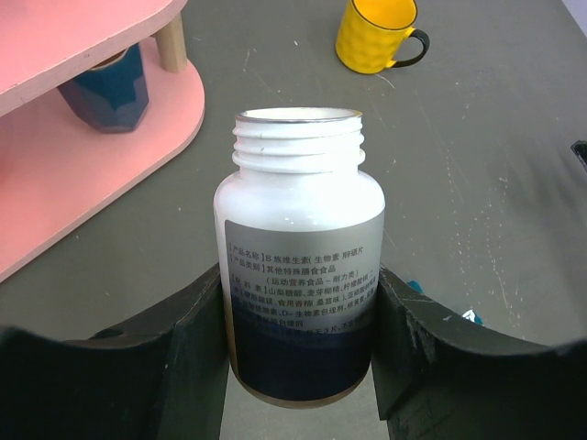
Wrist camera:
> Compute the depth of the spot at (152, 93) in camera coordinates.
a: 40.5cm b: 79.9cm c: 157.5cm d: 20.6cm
a
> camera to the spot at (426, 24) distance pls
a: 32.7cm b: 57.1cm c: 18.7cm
b
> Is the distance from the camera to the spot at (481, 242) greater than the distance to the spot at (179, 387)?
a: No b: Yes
b
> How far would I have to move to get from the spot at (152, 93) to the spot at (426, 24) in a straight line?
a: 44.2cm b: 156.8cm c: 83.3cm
a
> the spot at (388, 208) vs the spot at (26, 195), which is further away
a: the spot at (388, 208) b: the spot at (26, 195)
a
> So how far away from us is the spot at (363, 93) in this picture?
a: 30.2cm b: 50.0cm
b
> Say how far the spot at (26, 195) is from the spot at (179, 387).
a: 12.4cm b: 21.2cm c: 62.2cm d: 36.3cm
d
